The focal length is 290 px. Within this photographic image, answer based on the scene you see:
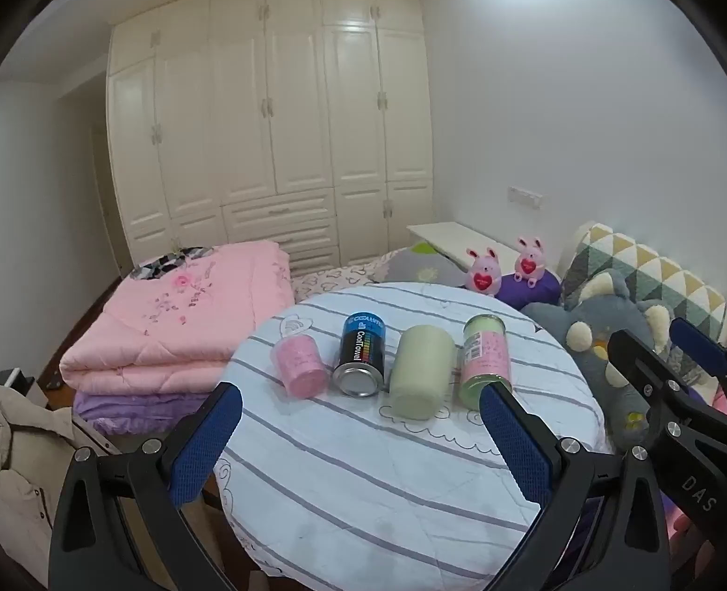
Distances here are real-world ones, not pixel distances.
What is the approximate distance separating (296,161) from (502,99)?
133.9 centimetres

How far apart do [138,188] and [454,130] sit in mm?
2186

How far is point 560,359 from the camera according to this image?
379 mm

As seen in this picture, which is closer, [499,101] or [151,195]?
[499,101]

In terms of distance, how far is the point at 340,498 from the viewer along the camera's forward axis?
233 millimetres

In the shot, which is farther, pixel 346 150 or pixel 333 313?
pixel 346 150

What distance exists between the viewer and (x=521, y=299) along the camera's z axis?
84.4 cm

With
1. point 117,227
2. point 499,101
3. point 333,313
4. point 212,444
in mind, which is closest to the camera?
point 212,444

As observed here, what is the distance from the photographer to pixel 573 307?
766 mm

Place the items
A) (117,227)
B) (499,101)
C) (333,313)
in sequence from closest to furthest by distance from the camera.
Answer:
(333,313)
(499,101)
(117,227)

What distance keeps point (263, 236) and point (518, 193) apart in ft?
5.343

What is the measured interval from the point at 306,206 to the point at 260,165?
0.433 metres

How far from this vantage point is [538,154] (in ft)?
3.555

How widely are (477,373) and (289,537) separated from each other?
26.7cm

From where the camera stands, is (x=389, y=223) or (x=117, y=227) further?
(x=117, y=227)

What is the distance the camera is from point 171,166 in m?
1.454

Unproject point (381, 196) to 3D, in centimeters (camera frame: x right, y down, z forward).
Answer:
(13.2, -73.1, 203.9)

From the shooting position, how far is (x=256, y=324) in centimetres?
85.4

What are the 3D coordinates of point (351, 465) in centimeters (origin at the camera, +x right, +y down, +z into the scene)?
(-1.2, 18.1, 26.9)

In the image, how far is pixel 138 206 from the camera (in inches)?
57.92

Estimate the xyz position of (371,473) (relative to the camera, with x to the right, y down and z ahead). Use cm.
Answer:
(0.9, 18.5, 25.8)

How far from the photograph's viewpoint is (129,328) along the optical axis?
756 mm

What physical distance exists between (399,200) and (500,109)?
1.052m
